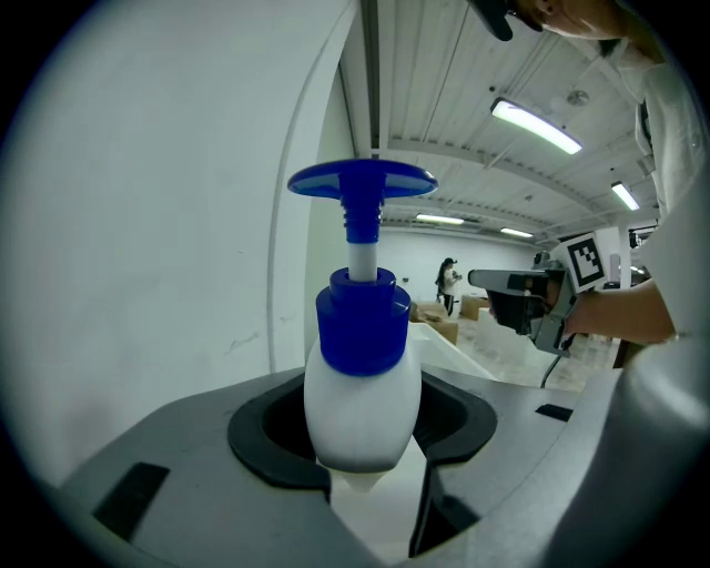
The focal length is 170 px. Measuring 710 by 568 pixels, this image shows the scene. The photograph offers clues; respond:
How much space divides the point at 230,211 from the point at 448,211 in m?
4.48

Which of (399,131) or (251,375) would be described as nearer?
(251,375)

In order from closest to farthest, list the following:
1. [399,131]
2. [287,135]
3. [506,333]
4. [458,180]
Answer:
[287,135]
[399,131]
[506,333]
[458,180]

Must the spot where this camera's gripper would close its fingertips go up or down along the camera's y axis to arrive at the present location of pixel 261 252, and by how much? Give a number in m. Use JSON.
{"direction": "up", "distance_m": 0.084}

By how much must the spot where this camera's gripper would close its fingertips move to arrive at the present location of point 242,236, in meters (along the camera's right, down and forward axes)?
(-0.106, -0.093, 0.014)

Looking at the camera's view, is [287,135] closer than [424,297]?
Yes

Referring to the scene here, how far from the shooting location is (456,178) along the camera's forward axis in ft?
8.14

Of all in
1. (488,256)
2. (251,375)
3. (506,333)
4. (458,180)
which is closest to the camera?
(251,375)

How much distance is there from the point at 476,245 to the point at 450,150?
3.86m

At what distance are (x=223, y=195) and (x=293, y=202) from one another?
111 mm

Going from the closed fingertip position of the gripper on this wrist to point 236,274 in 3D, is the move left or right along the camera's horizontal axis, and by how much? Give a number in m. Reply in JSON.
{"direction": "left", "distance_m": 0.108}

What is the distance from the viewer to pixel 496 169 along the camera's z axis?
5.619 ft

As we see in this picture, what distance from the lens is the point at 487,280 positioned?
0.20 metres

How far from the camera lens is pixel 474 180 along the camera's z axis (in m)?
2.42

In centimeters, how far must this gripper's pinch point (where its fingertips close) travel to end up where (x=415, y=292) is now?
517.8

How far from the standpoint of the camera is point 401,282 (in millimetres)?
4976

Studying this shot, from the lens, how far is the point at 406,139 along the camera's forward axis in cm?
178.6

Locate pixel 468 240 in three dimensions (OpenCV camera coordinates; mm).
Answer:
(3494, -1365, 4628)

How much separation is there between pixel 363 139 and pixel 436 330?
2693 mm

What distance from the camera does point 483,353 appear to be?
2542mm

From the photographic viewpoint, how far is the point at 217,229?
3.84 inches

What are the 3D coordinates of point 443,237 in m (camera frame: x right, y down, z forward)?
(2.605, -1.389, 4.686)

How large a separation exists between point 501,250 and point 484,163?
4208 millimetres

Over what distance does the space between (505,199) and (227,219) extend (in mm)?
4630

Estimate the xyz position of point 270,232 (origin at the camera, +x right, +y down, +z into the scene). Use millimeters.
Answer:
(-93, -54, 162)

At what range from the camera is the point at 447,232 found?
4.57m

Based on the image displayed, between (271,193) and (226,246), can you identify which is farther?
(271,193)
